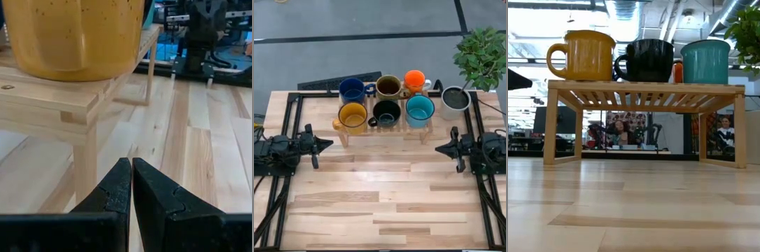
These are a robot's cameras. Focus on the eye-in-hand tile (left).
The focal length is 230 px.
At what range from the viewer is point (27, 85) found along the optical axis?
0.14 m

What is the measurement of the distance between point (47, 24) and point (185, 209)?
3.52 inches

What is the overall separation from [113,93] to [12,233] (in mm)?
140

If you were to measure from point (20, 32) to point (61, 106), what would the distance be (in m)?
0.06

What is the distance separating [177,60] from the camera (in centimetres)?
74.8

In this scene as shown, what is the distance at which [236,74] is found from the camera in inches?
29.25

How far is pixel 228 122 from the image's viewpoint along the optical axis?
505 millimetres

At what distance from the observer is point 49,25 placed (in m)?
0.10

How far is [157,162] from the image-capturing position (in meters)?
0.36

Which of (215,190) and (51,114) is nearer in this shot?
(51,114)

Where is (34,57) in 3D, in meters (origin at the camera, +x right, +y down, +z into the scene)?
(-0.059, -0.044, 0.144)

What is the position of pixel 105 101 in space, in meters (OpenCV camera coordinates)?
(-0.014, -0.016, 0.153)

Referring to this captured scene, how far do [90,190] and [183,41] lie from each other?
24.96 inches

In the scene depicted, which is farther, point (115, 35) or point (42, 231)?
point (115, 35)

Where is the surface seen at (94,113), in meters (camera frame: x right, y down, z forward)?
(-0.019, -0.008, 0.136)

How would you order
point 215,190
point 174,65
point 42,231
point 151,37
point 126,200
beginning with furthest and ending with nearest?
point 174,65
point 151,37
point 215,190
point 126,200
point 42,231

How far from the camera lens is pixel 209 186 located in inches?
12.68

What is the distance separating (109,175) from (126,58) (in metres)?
0.10

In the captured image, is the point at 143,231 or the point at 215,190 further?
the point at 215,190

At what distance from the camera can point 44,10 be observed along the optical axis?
0.311 ft

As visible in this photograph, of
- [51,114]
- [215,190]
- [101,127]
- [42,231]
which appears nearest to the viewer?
[42,231]

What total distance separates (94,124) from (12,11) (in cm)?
8.7

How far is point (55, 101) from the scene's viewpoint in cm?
12.6
